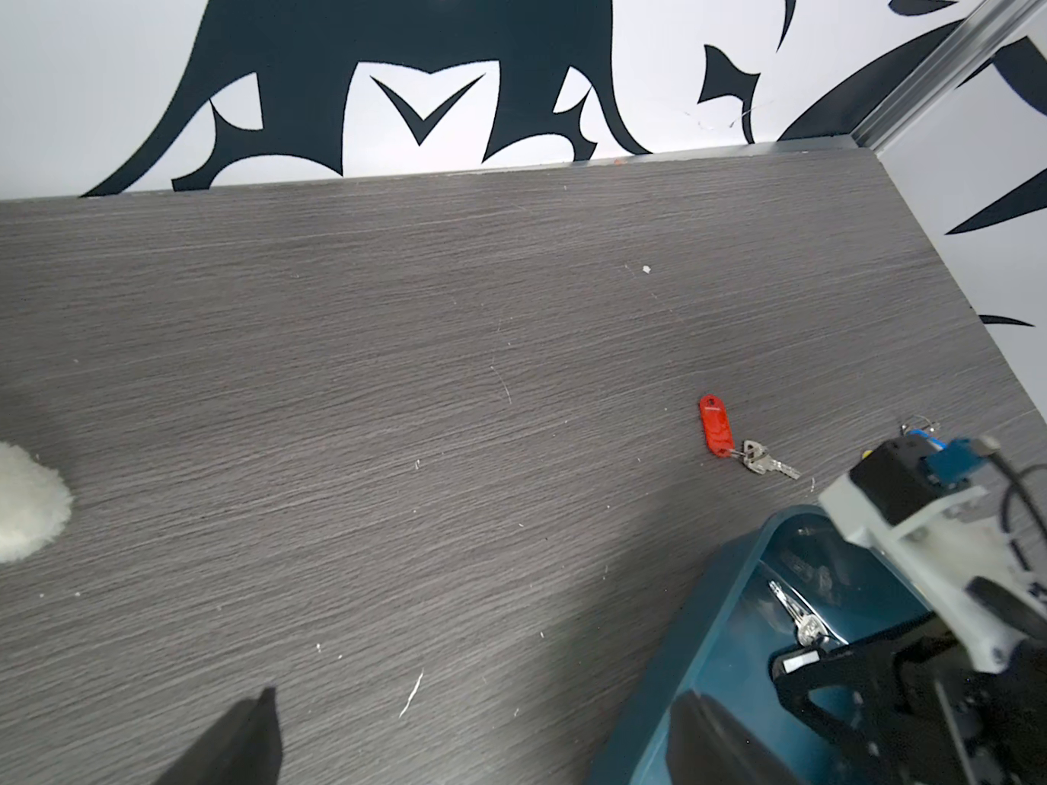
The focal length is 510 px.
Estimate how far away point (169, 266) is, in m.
0.341
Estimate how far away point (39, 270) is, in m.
0.317
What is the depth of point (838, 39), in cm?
49.1
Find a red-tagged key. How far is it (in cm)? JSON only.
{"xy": [713, 410], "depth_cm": 40.9}
